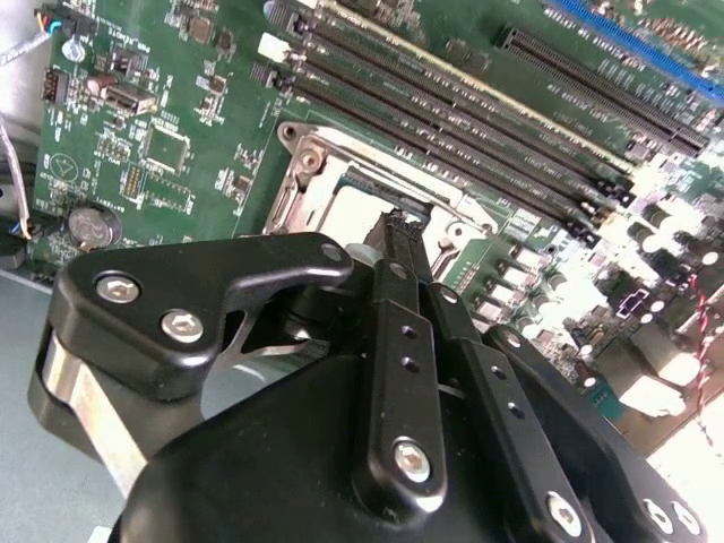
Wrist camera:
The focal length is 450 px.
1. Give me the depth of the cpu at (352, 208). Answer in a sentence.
Measured from the camera, the cpu at (352, 208) is 0.188 m away.
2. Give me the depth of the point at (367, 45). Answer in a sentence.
Measured from the camera, the point at (367, 45) is 0.163 m away.
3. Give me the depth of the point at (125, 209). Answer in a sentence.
Measured from the camera, the point at (125, 209) is 0.203 m away.
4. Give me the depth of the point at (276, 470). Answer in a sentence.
Measured from the camera, the point at (276, 470) is 0.061 m away.
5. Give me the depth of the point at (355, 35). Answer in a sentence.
Measured from the camera, the point at (355, 35) is 0.161 m away.
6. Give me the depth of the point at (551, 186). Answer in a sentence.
Measured from the camera, the point at (551, 186) is 0.184 m away.
